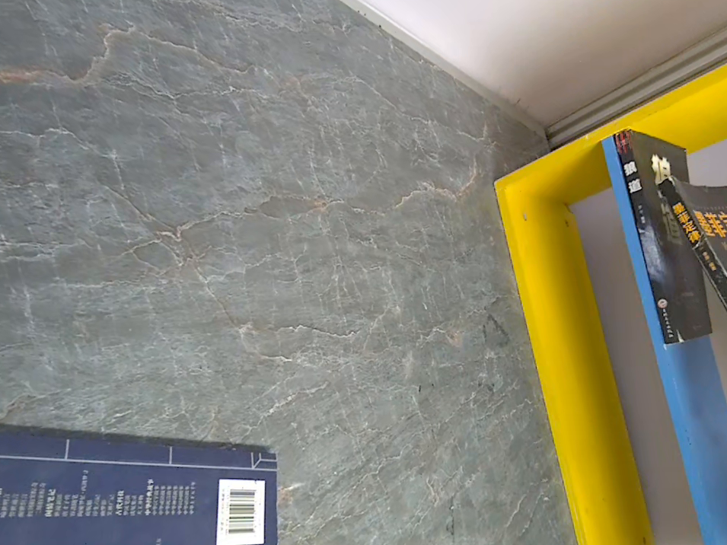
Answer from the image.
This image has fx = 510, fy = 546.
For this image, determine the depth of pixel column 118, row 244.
30.5 cm

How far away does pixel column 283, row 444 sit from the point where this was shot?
33.5 cm

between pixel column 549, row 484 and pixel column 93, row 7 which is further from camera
pixel column 549, row 484

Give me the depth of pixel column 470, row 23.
61.4 cm

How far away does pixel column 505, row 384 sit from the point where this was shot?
52.9 cm

